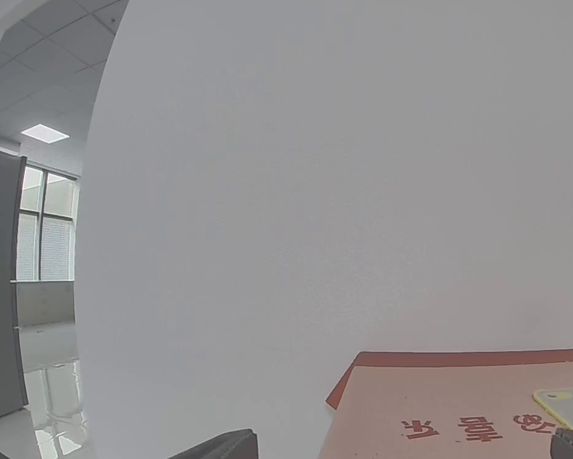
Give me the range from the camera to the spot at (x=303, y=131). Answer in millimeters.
756 millimetres
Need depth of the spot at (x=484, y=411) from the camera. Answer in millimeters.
282 millimetres
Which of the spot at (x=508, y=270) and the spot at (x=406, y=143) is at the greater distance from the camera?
the spot at (x=406, y=143)
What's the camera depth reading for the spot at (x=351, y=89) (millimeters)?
736 millimetres
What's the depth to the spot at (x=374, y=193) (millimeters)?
689 millimetres
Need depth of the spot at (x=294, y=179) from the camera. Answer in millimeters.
747 millimetres
